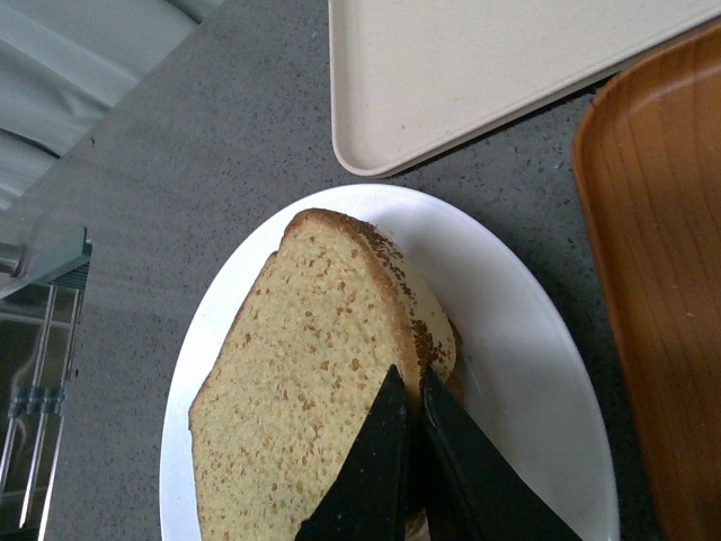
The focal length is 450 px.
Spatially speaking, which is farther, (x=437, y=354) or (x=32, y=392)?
(x=32, y=392)

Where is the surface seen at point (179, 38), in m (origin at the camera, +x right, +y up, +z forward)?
(-0.185, 0.241, 0.452)

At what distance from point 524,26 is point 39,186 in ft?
2.559

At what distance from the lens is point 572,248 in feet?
0.519

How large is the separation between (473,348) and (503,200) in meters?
0.066

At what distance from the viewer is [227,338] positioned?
0.184 m

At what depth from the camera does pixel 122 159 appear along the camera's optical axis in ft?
1.610

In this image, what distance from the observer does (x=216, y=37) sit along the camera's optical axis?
15.76 inches

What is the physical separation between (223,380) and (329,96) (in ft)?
0.593

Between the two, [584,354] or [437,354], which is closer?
[437,354]

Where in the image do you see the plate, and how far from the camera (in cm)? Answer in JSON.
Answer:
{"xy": [531, 382], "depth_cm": 13.0}

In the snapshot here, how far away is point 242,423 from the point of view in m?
0.159

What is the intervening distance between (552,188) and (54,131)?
64.1 centimetres

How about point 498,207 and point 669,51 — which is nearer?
point 669,51

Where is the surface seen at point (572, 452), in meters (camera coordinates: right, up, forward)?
(0.056, -0.047, 0.118)

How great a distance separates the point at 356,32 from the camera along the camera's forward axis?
0.266m

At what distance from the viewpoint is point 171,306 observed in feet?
1.138

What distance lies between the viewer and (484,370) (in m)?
0.147
